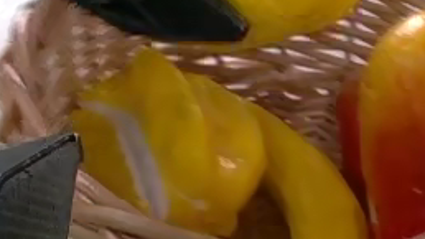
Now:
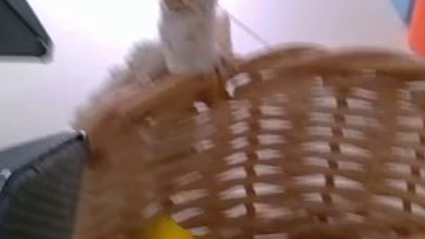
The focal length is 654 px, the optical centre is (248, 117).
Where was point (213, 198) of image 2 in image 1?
[188, 48]
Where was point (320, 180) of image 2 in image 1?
hidden
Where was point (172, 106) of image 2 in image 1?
out of view
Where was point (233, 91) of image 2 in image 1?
out of view
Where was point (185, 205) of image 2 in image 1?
[162, 45]
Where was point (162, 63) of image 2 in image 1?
out of view
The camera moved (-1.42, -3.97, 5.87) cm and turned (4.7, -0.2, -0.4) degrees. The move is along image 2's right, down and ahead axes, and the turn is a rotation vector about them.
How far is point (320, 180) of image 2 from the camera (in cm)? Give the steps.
Match in image 1: hidden, so can't triangulate
Depth ≈ 26.2 cm
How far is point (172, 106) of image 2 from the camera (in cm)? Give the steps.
Match in image 1: out of view, so can't triangulate
Depth ≈ 21.2 cm
